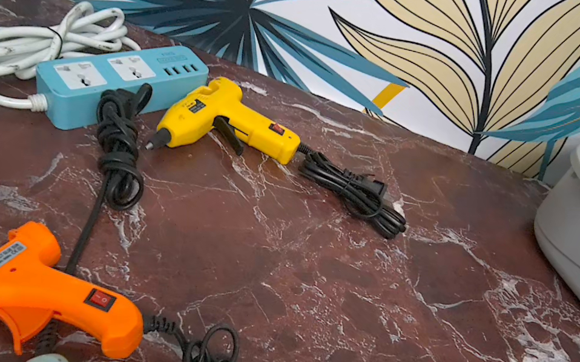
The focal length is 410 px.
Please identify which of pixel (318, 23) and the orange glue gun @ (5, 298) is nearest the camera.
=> The orange glue gun @ (5, 298).
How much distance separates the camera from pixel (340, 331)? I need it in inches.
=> 12 in.
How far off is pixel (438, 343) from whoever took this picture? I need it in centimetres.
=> 33 cm.
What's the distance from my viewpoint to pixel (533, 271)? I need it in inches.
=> 18 in.
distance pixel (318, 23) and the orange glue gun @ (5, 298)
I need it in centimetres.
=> 45 cm.
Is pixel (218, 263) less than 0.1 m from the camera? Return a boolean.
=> False
